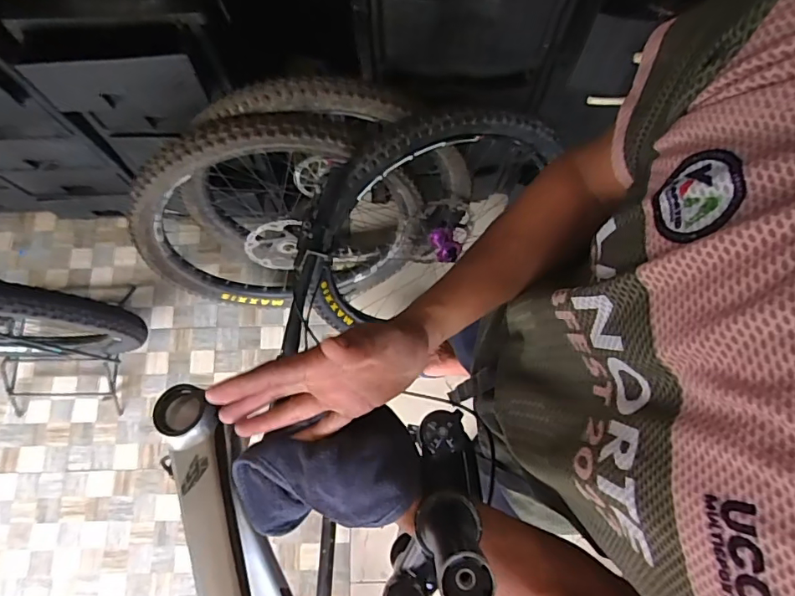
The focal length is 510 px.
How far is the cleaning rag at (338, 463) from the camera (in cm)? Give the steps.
Opposite edges: (240, 501), (420, 457)
Real span ≈ 16.6 cm
Span in pixels = sqrt((420 - 240)^2 + (501 - 457)^2) = 185 px
Distance from the camera = focal length * real span / span in pixels = 510 * 16.6 / 185 = 45.8 cm
